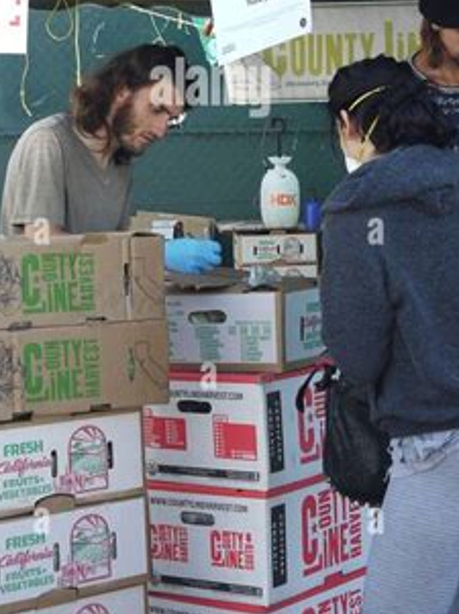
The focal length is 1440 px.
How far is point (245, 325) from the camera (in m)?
3.48
